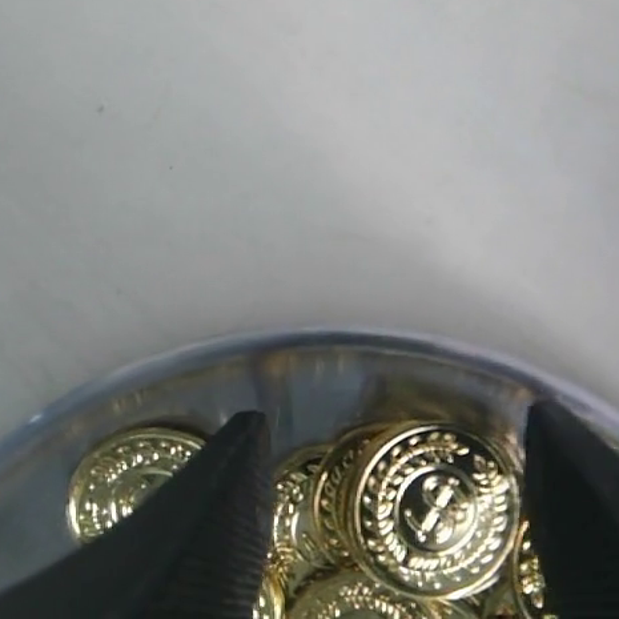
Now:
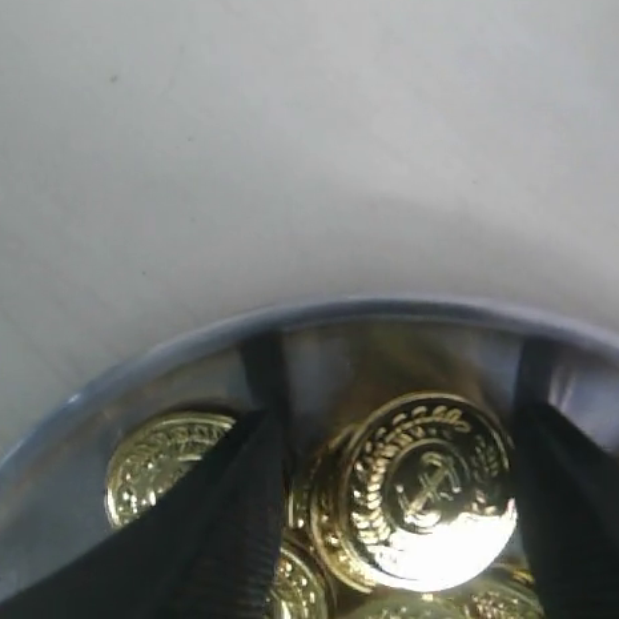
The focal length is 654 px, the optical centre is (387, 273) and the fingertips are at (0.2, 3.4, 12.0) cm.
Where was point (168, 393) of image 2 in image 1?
[137, 406]
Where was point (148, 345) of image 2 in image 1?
[122, 362]
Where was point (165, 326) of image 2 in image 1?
[138, 345]
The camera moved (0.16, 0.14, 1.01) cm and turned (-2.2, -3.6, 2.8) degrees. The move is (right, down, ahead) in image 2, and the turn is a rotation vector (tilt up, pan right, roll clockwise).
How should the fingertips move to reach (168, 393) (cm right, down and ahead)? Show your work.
Same point in image 1: (137, 406)
Lens distortion: small
Without the rotation = (137, 406) rotated by (2.2, 3.6, -2.8) degrees = (191, 388)
Parallax in x = 191 - 168 = 23 px
Pixels from centre = 191 - 387 = -196 px
Depth = (focal length * move right - pixels from centre * move ahead) / parallax = (654 * 0.16 - (-196) * 1.01) / 23 = (104.64 - (-197.96)) / 23 = 302.6 / 23 = 13.2 cm
Right of the camera = (x - centre x) * depth / focal length = (168 - 387) * 13.2 / 654 = -4.4 cm
Down from the camera = (y - centre y) * depth / focal length = (393 - 273) * 13.2 / 654 = 2.4 cm
From the fingertips = (right, down, depth) - fingertips = (-4.4, 2.4, 13.2) - (0.2, 3.4, 12.0) = (-4.6, -1.0, 1.2) cm
Would closing now pinch that exact spot? no
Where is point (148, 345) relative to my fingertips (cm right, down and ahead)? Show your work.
Same point in image 1: (122, 362)
Lens distortion: small
Without the rotation = (122, 362) rotated by (2.2, 3.6, -2.8) degrees = (174, 346)
Parallax in x = 174 - 148 = 26 px
Pixels from centre = 174 - 387 = -213 px
Depth = (focal length * move right - pixels from centre * move ahead) / parallax = (654 * 0.16 - (-213) * 1.01) / 26 = (104.64 - (-215.13)) / 26 = 319.77 / 26 = 12.3 cm
Right of the camera = (x - centre x) * depth / focal length = (148 - 387) * 12.3 / 654 = -4.5 cm
Down from the camera = (y - centre y) * depth / focal length = (345 - 273) * 12.3 / 654 = 1.4 cm
From the fingertips = (right, down, depth) - fingertips = (-4.5, 1.4, 12.3) - (0.2, 3.4, 12.0) = (-4.7, -2.0, 0.3) cm
Would closing now pinch that exact spot? maybe
